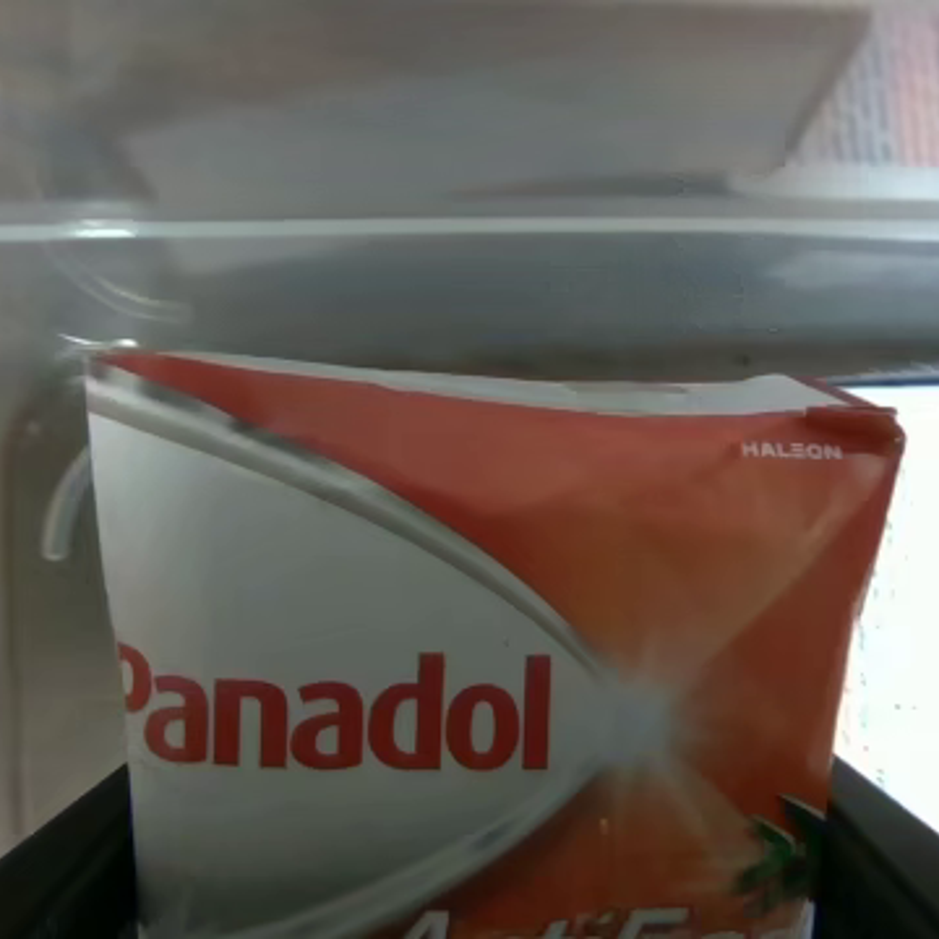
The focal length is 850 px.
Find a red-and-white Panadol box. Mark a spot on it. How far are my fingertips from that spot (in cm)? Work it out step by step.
Where the fingertips would meet: at (448, 772), depth: about 9.5 cm
Red-and-white Panadol box: at (483, 588), depth: about 6.7 cm
Ahead = object depth - fingertip depth = 6.7 - 9.5 = -2.8 cm
Right of the fingertips: about 0.3 cm
Down from the fingertips: about -2.5 cm
Straight-line distance = sqrt(ahead^2 + right^2 + down^2) = sqrt((-2.8)^2 + 0.3^2 + (-2.5)^2) = 3.8 cm
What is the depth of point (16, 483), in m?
0.128
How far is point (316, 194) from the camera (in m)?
0.135
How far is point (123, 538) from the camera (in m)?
0.065
